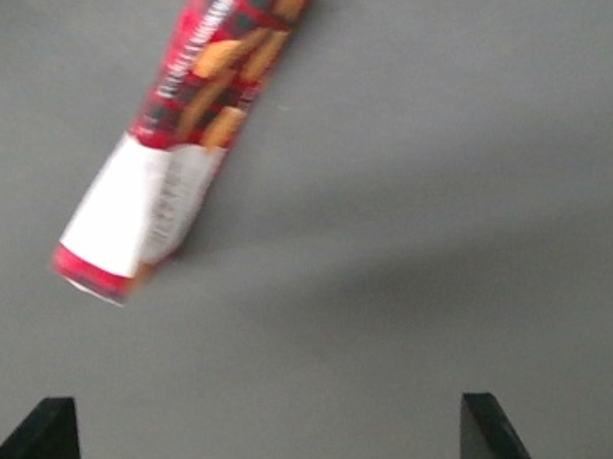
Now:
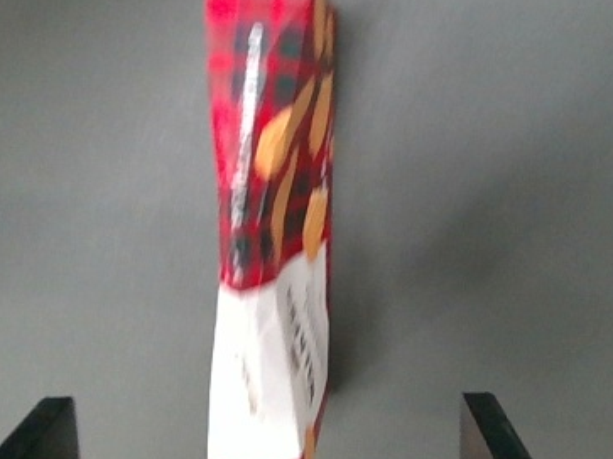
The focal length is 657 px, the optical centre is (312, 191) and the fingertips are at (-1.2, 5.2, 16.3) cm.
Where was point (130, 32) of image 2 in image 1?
out of view
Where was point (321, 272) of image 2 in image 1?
[210, 168]
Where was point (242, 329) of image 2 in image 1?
[130, 171]
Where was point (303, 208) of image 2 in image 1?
[214, 112]
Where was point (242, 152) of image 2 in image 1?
[189, 52]
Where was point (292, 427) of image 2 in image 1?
[131, 252]
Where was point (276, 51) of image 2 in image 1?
out of view
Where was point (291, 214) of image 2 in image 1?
[207, 113]
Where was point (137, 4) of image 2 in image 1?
out of view
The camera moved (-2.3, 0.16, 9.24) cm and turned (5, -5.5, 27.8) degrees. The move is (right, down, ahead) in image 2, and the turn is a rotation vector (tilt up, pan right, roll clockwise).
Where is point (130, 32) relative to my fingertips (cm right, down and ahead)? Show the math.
Match in image 1: out of view, so can't triangulate
Estimated depth ≈ 35.1 cm
Right of the camera = (x − centre x) × depth ÷ focal length = (130 − 312) × 35.1 ÷ 657 = -9.7 cm
Down from the camera = (y − centre y) × depth ÷ focal length = (32 − 191) × 35.1 ÷ 657 = -8.5 cm
Offset = (right, down, depth) − fingertips = (-9.7, -8.5, 35.1) − (-1.2, 5.2, 16.3) = (-8.5, -13.7, 18.8) cm
Between the fingers? no
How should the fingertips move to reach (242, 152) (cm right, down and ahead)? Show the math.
Match in image 1: (189, 52)
Lens distortion: small
With the camera's turn undone = (189, 52) rotated by (-5, 5.5, -27.8) degrees = (216, 167)
Disparity in x = 216 − 242 = -26 px
Pixels from centre = 216 − 312 = -96 px
Depth = (focal length × move right − pixels from centre × move ahead) ÷ disparity = (657 × (-2.3) − (-96) × 9.24) ÷ (-26) = (-1511.1 − (-887.04)) ÷ (-26) = -624.06 ÷ (-26) = 24.0 cm
Right of the camera = (x − centre x) × depth ÷ focal length = (242 − 312) × 24.0 ÷ 657 = -2.6 cm
Down from the camera = (y − centre y) × depth ÷ focal length = (152 − 191) × 24.0 ÷ 657 = -1.4 cm
Offset = (right, down, depth) − fingertips = (-2.6, -1.4, 24.0) − (-1.2, 5.2, 16.3) = (-1.4, -6.6, 7.7) cm
Between the fingers? no
